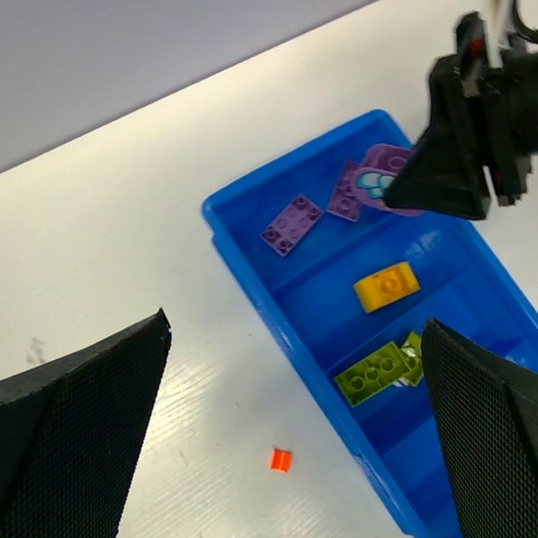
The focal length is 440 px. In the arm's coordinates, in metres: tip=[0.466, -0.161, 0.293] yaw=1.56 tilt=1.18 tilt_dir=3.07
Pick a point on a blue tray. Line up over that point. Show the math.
Blue tray: at (305, 299)
Going straight down, the gripper lands at: (261, 376)
Gap right in the image ≈ 0.040 m
Gap up in the image ≈ 0.074 m
Image right, in the arm's axes = (cos(yaw), sin(yaw)) = (cos(1.56), sin(1.56)) = (0.011, 1.000)
Image up, in the arm's axes = (-sin(yaw), cos(yaw)) = (-1.000, 0.011)
Move = gap right * image right + gap up * image up = 0.040 * (0.011, 1.000) + 0.074 * (-1.000, 0.011) = (-0.074, 0.041) m
Goal = tip + move = (0.466, -0.161) + (-0.074, 0.041) = (0.392, -0.120) m
Length of the move = sqrt((-0.074)^2 + 0.041^2) = 0.085 m
Lined up already (within 0.02 m)? 0.085 >= 0.02, so no
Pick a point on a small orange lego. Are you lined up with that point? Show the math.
Small orange lego: at (283, 456)
Going straight down, the gripper lands at: (261, 376)
Gap right in the image ≈ 0.023 m
Gap up in the image ≈ -0.071 m
Image right, in the arm's axes = (cos(yaw), sin(yaw)) = (cos(1.56), sin(1.56)) = (0.011, 1.000)
Image up, in the arm's axes = (-sin(yaw), cos(yaw)) = (-1.000, 0.011)
Move = gap right * image right + gap up * image up = 0.023 * (0.011, 1.000) + (-0.071) * (-1.000, 0.011) = (0.071, 0.022) m
Goal = tip + move = (0.466, -0.161) + (0.071, 0.022) = (0.537, -0.139) m
Length of the move = sqrt(0.071^2 + 0.022^2) = 0.074 m
Lined up (within 0.02 m)? 0.074 >= 0.02, so no
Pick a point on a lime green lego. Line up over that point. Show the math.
Lime green lego: at (374, 372)
Going straight down, the gripper lands at: (261, 376)
Gap right in the image ≈ 0.102 m
Gap up in the image ≈ 0.004 m
Image right, in the arm's axes = (cos(yaw), sin(yaw)) = (cos(1.56), sin(1.56)) = (0.011, 1.000)
Image up, in the arm's axes = (-sin(yaw), cos(yaw)) = (-1.000, 0.011)
Move = gap right * image right + gap up * image up = 0.102 * (0.011, 1.000) + 0.004 * (-1.000, 0.011) = (-0.003, 0.102) m
Goal = tip + move = (0.466, -0.161) + (-0.003, 0.102) = (0.463, -0.059) m
Length of the move = sqrt((-0.003)^2 + 0.102^2) = 0.102 m
Lined up already (within 0.02 m)? 0.102 >= 0.02, so no
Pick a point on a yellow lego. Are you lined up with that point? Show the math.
Yellow lego: at (395, 283)
Going straight down, the gripper lands at: (261, 376)
Gap right in the image ≈ 0.128 m
Gap up in the image ≈ 0.092 m
Image right, in the arm's axes = (cos(yaw), sin(yaw)) = (cos(1.56), sin(1.56)) = (0.011, 1.000)
Image up, in the arm's axes = (-sin(yaw), cos(yaw)) = (-1.000, 0.011)
Move = gap right * image right + gap up * image up = 0.128 * (0.011, 1.000) + 0.092 * (-1.000, 0.011) = (-0.091, 0.129) m
Goal = tip + move = (0.466, -0.161) + (-0.091, 0.129) = (0.375, -0.032) m
Length of the move = sqrt((-0.091)^2 + 0.129^2) = 0.158 m
Lined up (within 0.02 m)? 0.158 >= 0.02, so no
